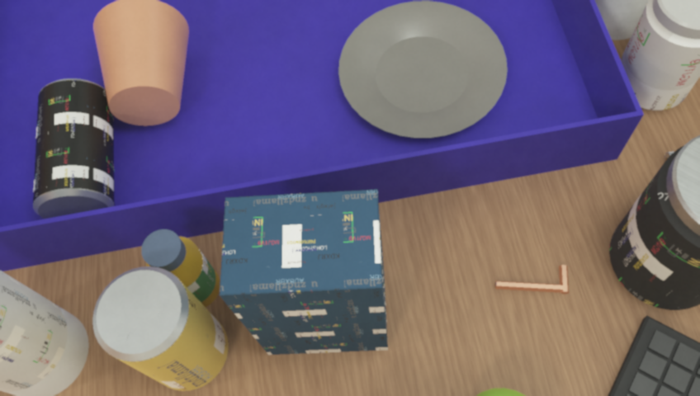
- nearest pick (point (153, 281), the hex key seen at (539, 286)): point (153, 281)
- the bottle seen at (182, 263) z-depth (cm): 50.9
- range to the can seen at (73, 149) (cm): 57.5
- point (373, 130) distance from lens (cm): 63.6
- d_depth(point (36, 79), point (249, 305)) (cm): 26.6
- distance from camera to the cup seen at (142, 59) (cm): 59.4
